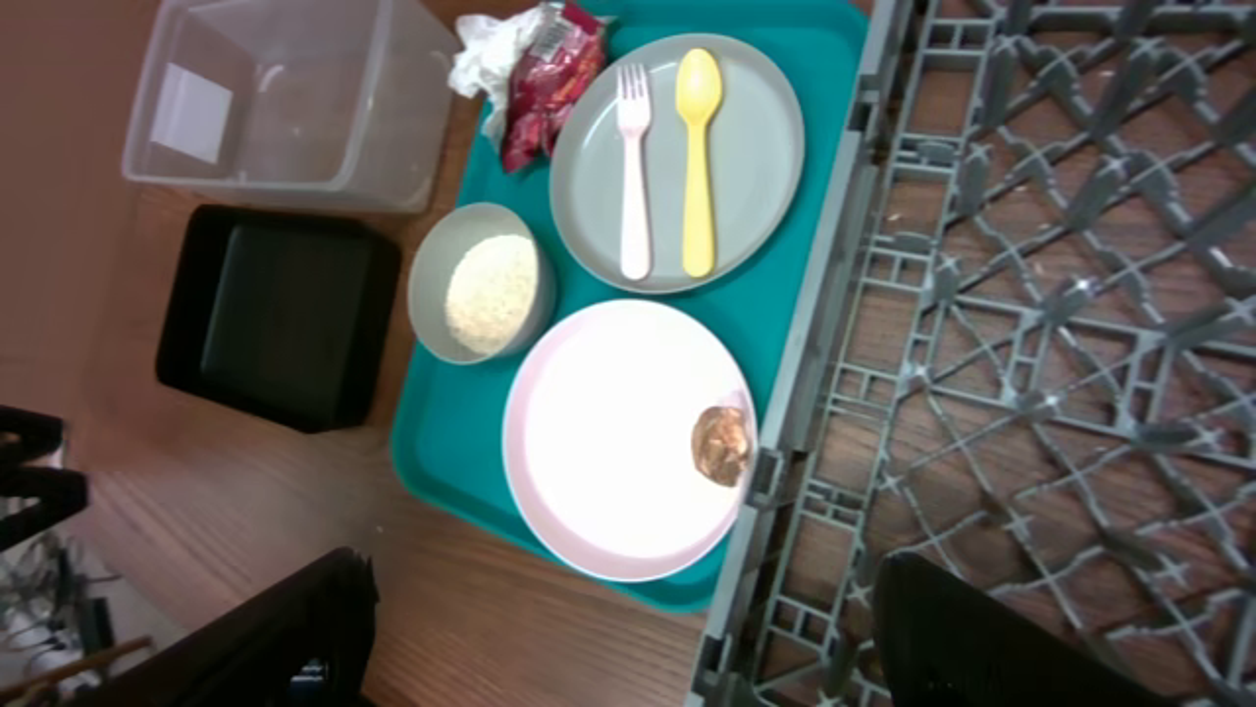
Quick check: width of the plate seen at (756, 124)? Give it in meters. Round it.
0.19m
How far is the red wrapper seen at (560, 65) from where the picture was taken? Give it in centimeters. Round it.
45cm
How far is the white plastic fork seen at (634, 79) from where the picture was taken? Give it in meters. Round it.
0.46m
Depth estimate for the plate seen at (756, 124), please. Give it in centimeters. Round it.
43cm
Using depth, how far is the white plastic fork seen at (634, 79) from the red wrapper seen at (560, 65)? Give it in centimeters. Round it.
5cm
